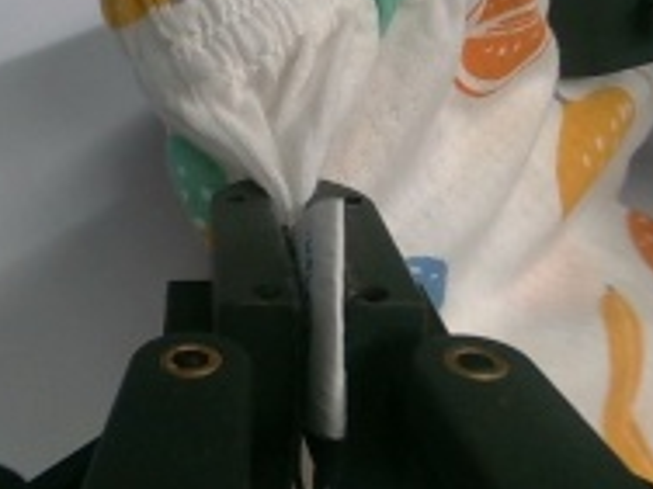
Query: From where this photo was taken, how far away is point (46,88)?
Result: Depth: 0.147 m.
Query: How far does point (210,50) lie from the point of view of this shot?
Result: Around 0.099 m.
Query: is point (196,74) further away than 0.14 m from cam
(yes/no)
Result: No.
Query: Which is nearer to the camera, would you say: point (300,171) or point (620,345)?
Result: Point (300,171) is closest.
